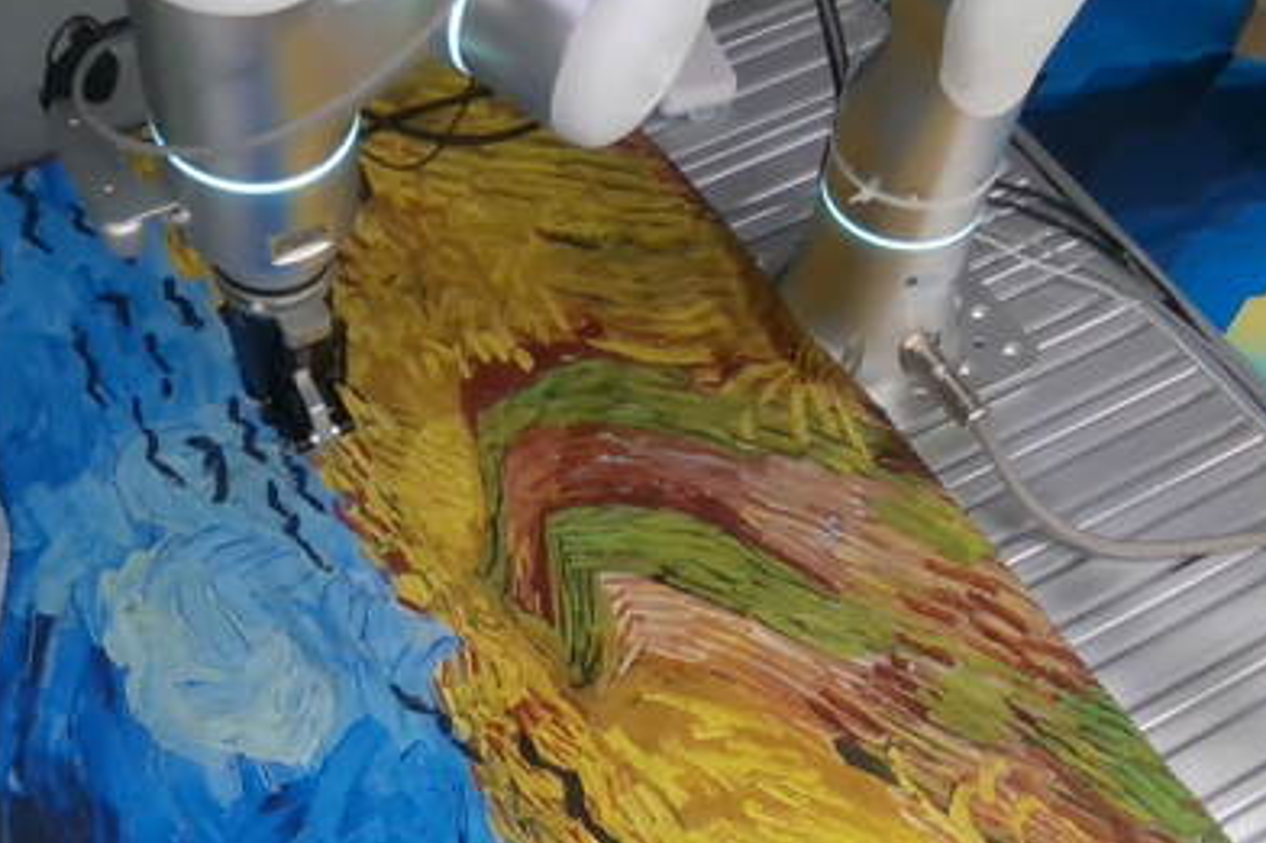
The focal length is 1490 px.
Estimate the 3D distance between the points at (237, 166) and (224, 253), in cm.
7.2
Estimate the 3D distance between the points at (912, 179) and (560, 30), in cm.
47.4
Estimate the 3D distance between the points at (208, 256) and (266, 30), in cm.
16.8
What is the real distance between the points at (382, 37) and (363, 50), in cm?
1.0
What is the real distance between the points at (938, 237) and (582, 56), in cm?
52.7
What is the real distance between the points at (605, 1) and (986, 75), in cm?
41.6
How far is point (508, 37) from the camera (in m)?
0.664
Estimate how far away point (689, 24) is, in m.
0.677
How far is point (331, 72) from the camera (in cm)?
66.0
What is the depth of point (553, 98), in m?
0.670
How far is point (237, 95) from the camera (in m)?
0.645
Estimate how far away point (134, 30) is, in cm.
64.4
